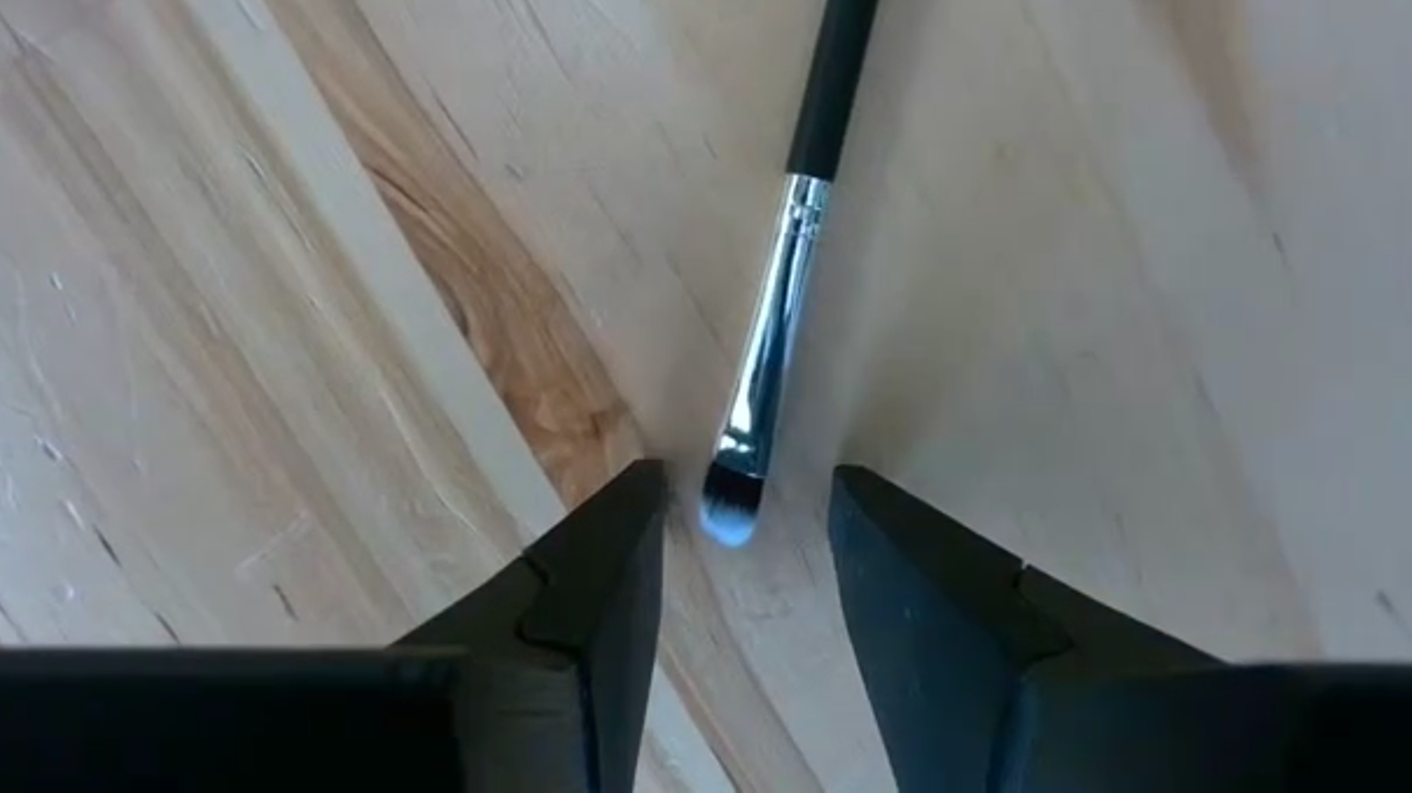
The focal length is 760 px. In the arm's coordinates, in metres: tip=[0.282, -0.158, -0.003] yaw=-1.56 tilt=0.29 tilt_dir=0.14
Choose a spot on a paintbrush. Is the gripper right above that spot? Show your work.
Paintbrush: at (780, 304)
Spot straight below the gripper: (756, 511)
Offset right in the picture ≈ 0.003 m
Offset up in the picture ≈ 0.030 m
Picture right, in the arm's axes = (cos(yaw), sin(yaw)) = (cos(-1.56), sin(-1.56)) = (0.011, -1.000)
Picture up, in the arm's axes = (-sin(yaw), cos(yaw)) = (1.000, 0.011)
Move = offset right × picture right + offset up × picture up = 0.003 × (0.011, -1.000) + 0.030 × (1.000, 0.011) = (0.030, -0.003) m
New position = tip + move = (0.282, -0.158) + (0.030, -0.003) = (0.312, -0.161) m
Distance to move = √(0.030² + (-0.003)²) = 0.030 m
Lined up (within 0.02 m)? 0.030 ≥ 0.02, so no
